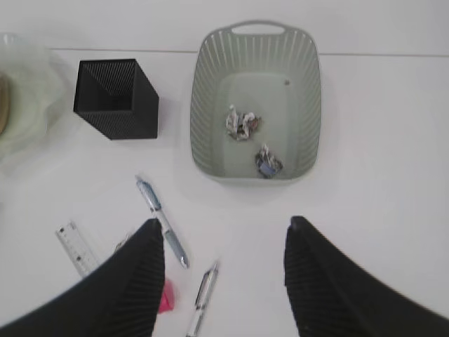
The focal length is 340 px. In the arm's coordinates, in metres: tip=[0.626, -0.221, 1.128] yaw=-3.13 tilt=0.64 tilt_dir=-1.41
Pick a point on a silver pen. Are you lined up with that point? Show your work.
Silver pen: at (209, 277)
Spot straight below the gripper: (245, 226)
Gap right in the image ≈ -0.048 m
Gap up in the image ≈ -0.063 m
Image right, in the arm's axes = (cos(yaw), sin(yaw)) = (cos(-3.13), sin(-3.13)) = (-1.000, -0.012)
Image up, in the arm's axes = (-sin(yaw), cos(yaw)) = (0.012, -1.000)
Move = gap right * image right + gap up * image up = -0.048 * (-1.000, -0.012) + (-0.063) * (0.012, -1.000) = (0.047, 0.064) m
Goal = tip + move = (0.626, -0.221) + (0.047, 0.064) = (0.673, -0.157) m
Distance to move = sqrt(0.047^2 + 0.064^2) = 0.079 m
Lined up (within 0.02 m)? 0.079 >= 0.02, so no
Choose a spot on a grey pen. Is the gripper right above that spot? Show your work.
Grey pen: at (145, 189)
Spot straight below the gripper: (245, 226)
Gap right in the image ≈ -0.139 m
Gap up in the image ≈ 0.053 m
Image right, in the arm's axes = (cos(yaw), sin(yaw)) = (cos(-3.13), sin(-3.13)) = (-1.000, -0.012)
Image up, in the arm's axes = (-sin(yaw), cos(yaw)) = (0.012, -1.000)
Move = gap right * image right + gap up * image up = -0.139 * (-1.000, -0.012) + 0.053 * (0.012, -1.000) = (0.140, -0.051) m
Goal = tip + move = (0.626, -0.221) + (0.140, -0.051) = (0.766, -0.272) m
Distance to move = sqrt(0.140^2 + (-0.051)^2) = 0.149 m
Lined up (within 0.02 m)? 0.149 >= 0.02, so no
